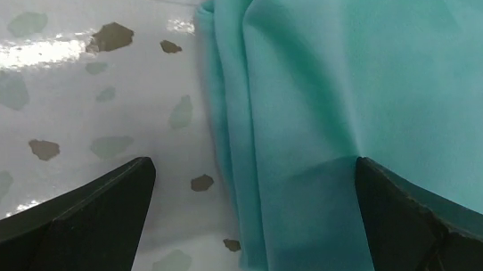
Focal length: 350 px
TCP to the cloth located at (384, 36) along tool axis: 5 centimetres
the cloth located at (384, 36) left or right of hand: right
